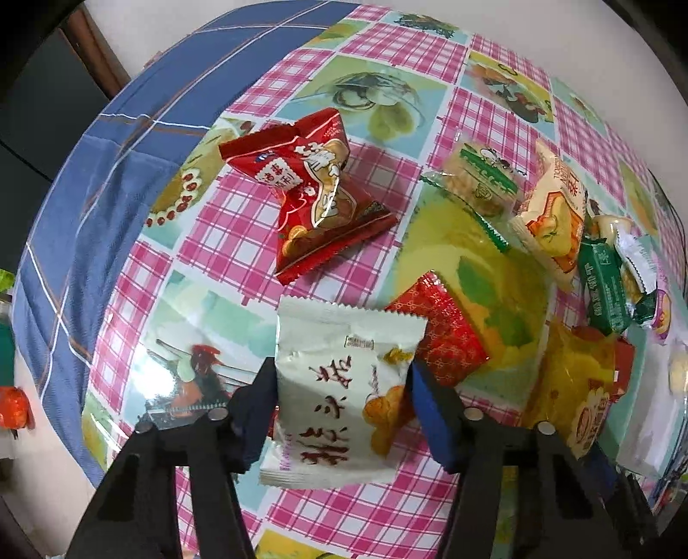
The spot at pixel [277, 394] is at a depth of 4.0 inches.
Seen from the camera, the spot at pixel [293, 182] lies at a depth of 4.4 inches.
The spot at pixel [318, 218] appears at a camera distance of 4.4 inches.
